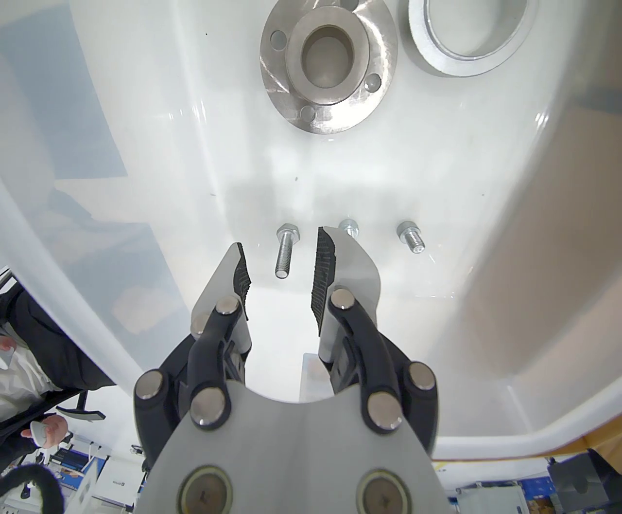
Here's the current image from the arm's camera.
Out of the white bin at (490,271) and the metal flange at (328,63), which is closer in? Answer: the metal flange
Out of pixel (186,11) and pixel (202,199), which is closer in? Answer: pixel (186,11)
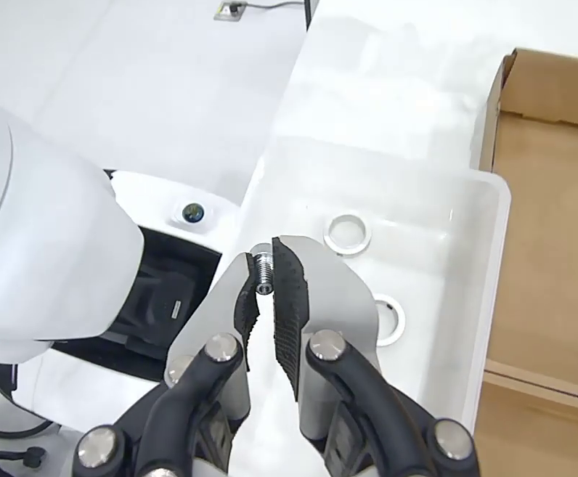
Out of pixel (215,182) and pixel (383,274), which is closer in? Answer: pixel (383,274)
Out of pixel (0,405) and pixel (197,81), which is closer in? Answer: pixel (0,405)
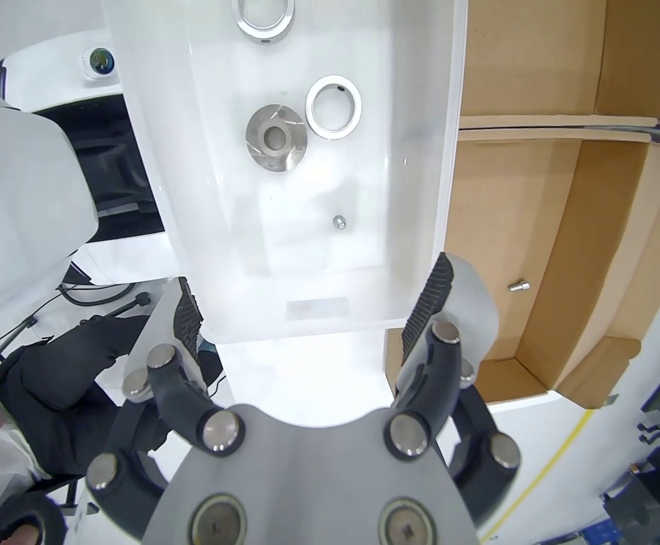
Out of the small bolt at (338,223) and the grey flange disc at (275,138), which is closer in? Answer: the grey flange disc
Out of pixel (533,469) and pixel (204,496), which is closer in? Answer: pixel (204,496)
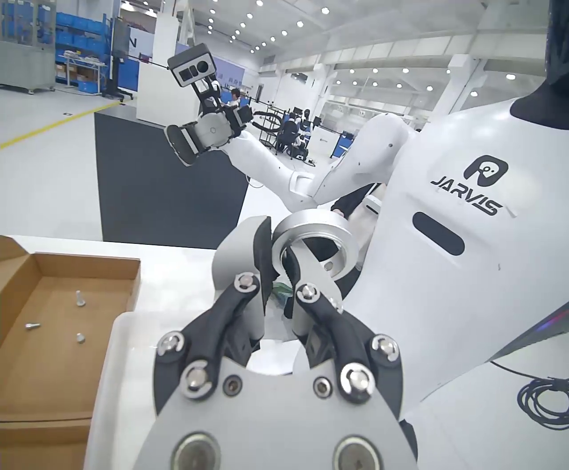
Out of pixel (341,39) and pixel (94,218), which is closer in? Answer: pixel (94,218)
Out of pixel (495,95) and pixel (328,79), which is closer in? Answer: pixel (495,95)
